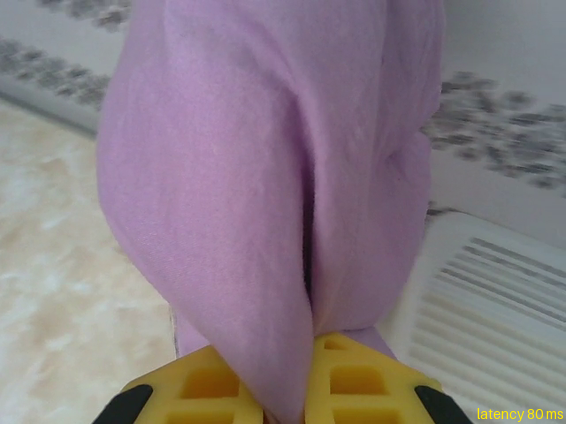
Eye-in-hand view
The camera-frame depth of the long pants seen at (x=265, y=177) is 0.062 m.
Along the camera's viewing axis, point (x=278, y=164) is 0.063 m out.
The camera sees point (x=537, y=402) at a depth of 0.348 m.
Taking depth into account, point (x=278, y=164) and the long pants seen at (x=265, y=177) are 0.003 m apart.
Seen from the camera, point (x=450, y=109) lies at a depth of 0.239 m.
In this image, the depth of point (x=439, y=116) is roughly 0.247 m.
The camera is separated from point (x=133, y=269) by 0.382 m.
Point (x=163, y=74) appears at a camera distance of 0.066 m.
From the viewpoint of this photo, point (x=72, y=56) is 0.357 m away.
